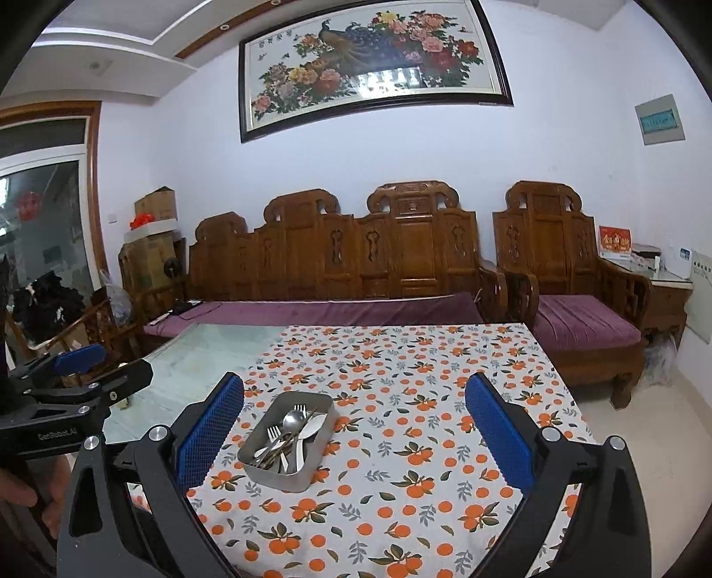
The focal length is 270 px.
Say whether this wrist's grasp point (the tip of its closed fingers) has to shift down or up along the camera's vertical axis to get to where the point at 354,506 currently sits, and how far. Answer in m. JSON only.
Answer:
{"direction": "down", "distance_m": 0.271}

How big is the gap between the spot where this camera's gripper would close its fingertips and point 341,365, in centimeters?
60.8

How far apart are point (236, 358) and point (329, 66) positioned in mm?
1794

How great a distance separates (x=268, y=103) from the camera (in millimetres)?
1476

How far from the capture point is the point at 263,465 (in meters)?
0.404

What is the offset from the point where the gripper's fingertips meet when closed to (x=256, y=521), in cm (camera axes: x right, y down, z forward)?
(-15.0, 29.9, 16.4)

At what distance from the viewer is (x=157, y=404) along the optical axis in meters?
0.576

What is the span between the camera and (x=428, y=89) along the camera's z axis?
1.221 meters

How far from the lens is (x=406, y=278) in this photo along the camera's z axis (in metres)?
1.507

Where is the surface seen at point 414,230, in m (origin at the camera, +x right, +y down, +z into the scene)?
(0.339, -0.393, 1.477)

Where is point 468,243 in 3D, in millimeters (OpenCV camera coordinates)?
(630, -311, 1397)

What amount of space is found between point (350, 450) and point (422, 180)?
4.696 ft

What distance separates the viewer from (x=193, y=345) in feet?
3.039

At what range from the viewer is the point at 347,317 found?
4.356 feet

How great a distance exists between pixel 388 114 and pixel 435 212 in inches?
26.16

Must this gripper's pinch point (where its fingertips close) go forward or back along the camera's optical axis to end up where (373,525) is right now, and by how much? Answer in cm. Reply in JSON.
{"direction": "forward", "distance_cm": 16.0}

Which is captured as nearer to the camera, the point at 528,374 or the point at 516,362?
the point at 528,374

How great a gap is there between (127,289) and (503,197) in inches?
109.16

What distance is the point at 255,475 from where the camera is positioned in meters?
0.360

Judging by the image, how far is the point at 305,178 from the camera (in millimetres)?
1605

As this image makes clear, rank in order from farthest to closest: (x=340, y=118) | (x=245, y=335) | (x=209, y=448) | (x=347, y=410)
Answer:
(x=340, y=118)
(x=245, y=335)
(x=347, y=410)
(x=209, y=448)

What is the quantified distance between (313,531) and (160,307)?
1.984 meters

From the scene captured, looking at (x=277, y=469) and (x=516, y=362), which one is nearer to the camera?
(x=277, y=469)

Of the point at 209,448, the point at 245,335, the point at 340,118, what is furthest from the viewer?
the point at 340,118

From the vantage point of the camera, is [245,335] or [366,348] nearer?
[366,348]

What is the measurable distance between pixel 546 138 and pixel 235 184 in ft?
6.933

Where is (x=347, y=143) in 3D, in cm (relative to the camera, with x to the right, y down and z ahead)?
(-4.2, -95.1, 146.9)
